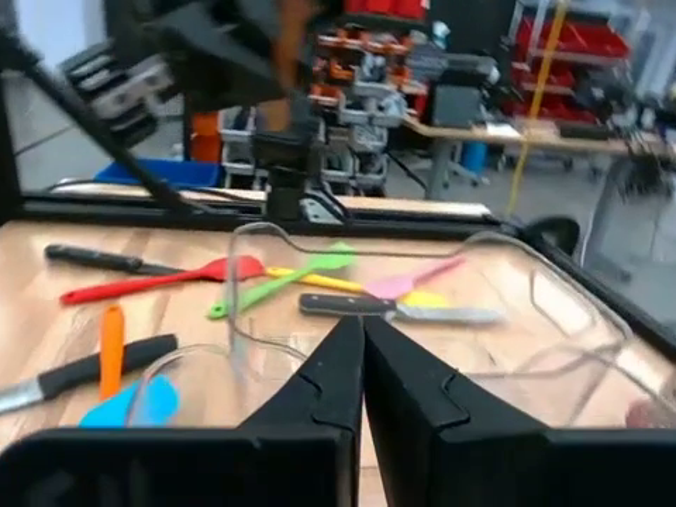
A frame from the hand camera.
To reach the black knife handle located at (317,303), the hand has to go left.
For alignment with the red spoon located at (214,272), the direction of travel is left.
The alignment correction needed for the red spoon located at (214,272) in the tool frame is 13cm left and 14cm down.
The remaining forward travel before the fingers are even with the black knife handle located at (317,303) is 32cm.
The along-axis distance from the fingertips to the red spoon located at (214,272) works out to 37cm.
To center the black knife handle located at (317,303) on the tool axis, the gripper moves 1cm left and 16cm down.
